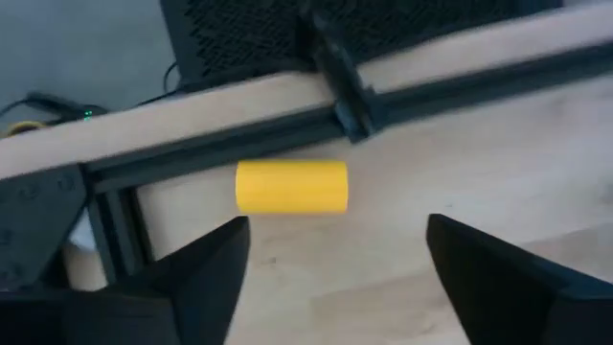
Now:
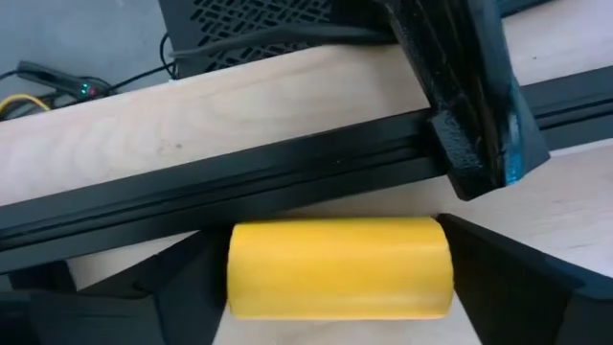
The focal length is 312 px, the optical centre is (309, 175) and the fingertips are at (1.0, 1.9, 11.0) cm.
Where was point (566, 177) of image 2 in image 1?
[413, 139]
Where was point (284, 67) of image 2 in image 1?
[263, 85]
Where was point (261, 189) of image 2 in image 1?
[251, 144]
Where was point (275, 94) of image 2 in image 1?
[258, 99]
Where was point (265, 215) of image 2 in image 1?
[253, 157]
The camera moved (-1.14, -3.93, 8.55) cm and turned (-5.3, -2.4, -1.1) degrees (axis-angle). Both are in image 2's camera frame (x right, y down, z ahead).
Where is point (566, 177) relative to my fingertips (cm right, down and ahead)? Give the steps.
In image 1: (413, 139)
Lens distortion: small
Corrected for the turn = (413, 139) rotated by (5.3, 2.4, 1.1) degrees = (430, 111)
Parallax in x = 430 - 566 = -136 px
Pixels from centre = 430 - 309 = 121 px
Depth = (focal length × move right - pixels from centre × move ahead) / parallax = (312 × (-1.14) - 121 × 8.55) / (-136) = (-355.68 - 1034.55) / (-136) = -1390.23 / (-136) = 10.2 cm
Right of the camera = (x - centre x) × depth / focal length = (566 - 309) × 10.2 / 312 = 8.4 cm
Down from the camera = (y - centre y) × depth / focal length = (177 - 175) × 10.2 / 312 = 0.1 cm
Offset = (right, down, depth) - fingertips = (8.4, 0.1, 10.2) - (1.0, 1.9, 11.0) = (7.4, -1.8, -0.8) cm
Between the fingers? no
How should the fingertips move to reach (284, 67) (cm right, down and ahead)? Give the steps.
In image 1: (263, 85)
Lens distortion: small, but the shift is too small to rely on once the turn is undone
Depth by eye ≈ 10.0 cm
Right of the camera = (x - centre x) × depth / focal length = (284 - 309) × 10.0 / 312 = -0.8 cm
Down from the camera = (y - centre y) × depth / focal length = (67 - 175) × 10.0 / 312 = -3.5 cm
Offset = (right, down, depth) - fingertips = (-0.8, -3.5, 10.0) - (1.0, 1.9, 11.0) = (-1.8, -5.4, -1.0) cm
Between the fingers? no
